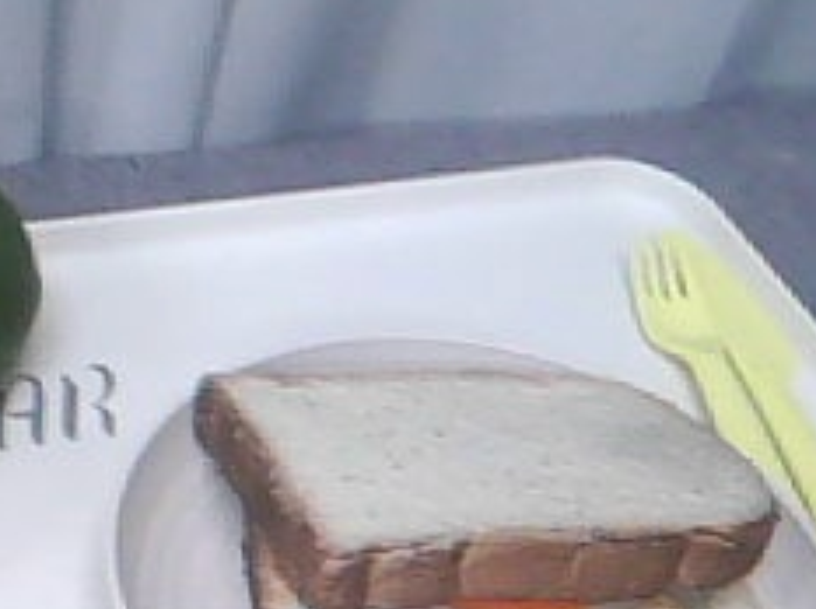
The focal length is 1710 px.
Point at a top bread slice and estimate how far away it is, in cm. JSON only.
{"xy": [404, 491], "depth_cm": 43.0}
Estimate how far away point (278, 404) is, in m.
0.460
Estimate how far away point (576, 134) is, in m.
0.654
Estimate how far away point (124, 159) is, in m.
0.604
